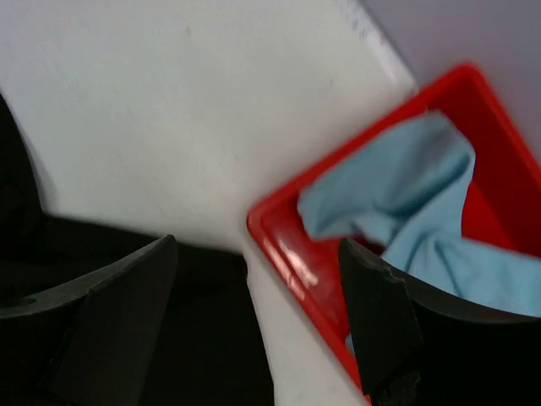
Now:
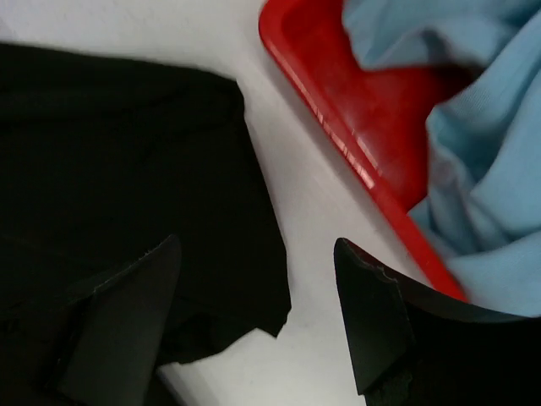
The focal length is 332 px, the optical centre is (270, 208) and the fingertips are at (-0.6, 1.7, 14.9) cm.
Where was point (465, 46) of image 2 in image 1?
[373, 232]
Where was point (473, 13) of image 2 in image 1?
[376, 207]
